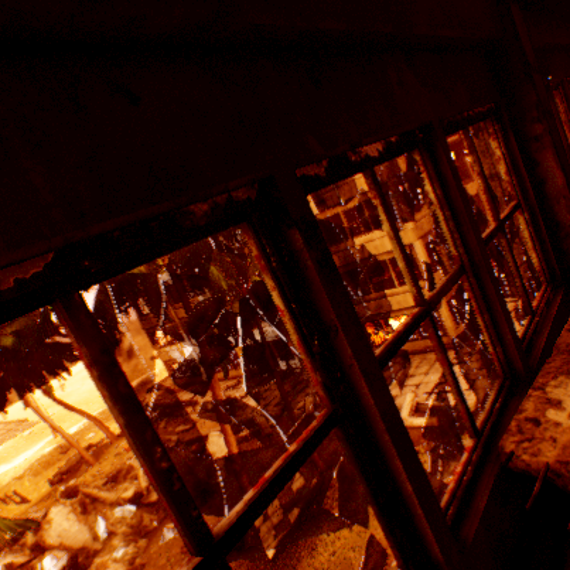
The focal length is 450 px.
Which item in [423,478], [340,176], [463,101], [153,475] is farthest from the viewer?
[463,101]

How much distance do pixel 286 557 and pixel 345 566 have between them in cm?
259

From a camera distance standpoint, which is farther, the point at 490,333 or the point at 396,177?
the point at 396,177

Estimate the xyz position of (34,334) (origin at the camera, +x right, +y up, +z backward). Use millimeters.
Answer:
(-16948, -3429, -30468)

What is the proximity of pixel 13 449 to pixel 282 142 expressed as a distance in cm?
5132

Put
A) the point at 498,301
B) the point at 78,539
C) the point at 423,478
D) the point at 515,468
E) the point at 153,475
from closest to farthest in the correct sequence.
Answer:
1. the point at 153,475
2. the point at 423,478
3. the point at 515,468
4. the point at 498,301
5. the point at 78,539

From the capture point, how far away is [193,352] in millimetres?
35019

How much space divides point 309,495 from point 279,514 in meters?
1.17

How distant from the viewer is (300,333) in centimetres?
143

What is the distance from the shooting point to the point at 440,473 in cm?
1275

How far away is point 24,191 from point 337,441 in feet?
61.4

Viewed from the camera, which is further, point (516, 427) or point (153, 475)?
point (516, 427)

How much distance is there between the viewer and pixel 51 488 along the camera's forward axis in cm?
3181

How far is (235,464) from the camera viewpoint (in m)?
16.3

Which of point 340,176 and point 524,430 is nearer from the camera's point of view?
point 340,176

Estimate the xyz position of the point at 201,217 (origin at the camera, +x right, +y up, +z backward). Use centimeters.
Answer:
(-22, 18, -122)

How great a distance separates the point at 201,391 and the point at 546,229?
32735 millimetres

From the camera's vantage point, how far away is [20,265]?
0.87 meters

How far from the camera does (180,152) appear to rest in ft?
3.76

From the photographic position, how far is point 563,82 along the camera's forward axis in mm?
6060

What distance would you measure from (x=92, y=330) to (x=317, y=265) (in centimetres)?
72

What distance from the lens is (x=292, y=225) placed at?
140cm

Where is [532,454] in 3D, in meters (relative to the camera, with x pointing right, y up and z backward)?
(1.10, -0.76, -1.98)
